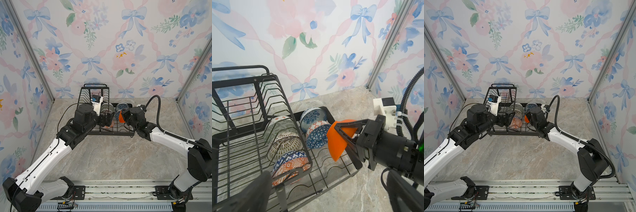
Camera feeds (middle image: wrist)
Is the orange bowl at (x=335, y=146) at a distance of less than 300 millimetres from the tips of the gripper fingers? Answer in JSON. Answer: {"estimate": true}
